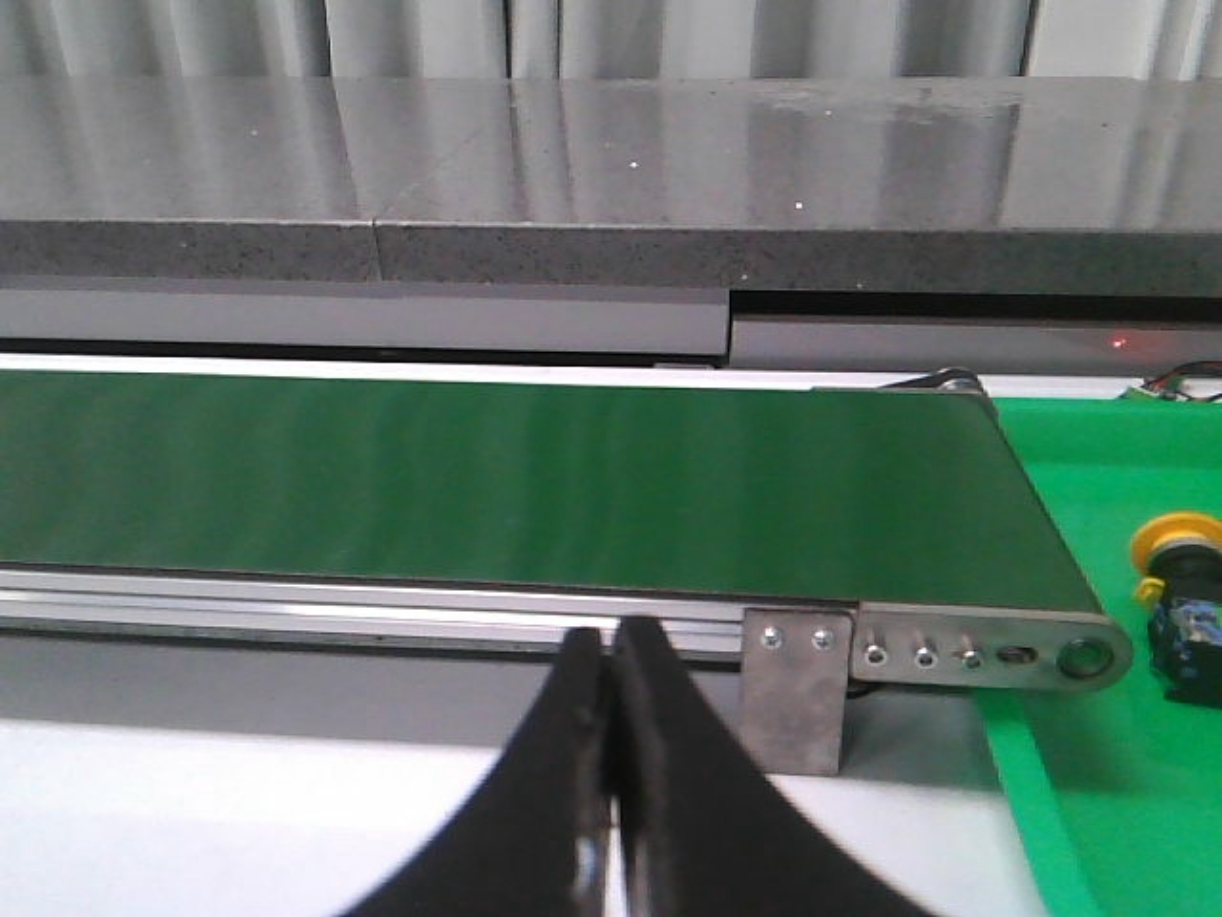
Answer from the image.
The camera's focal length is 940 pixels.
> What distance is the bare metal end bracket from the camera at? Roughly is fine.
12 inches
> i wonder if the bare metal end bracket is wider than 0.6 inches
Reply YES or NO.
YES
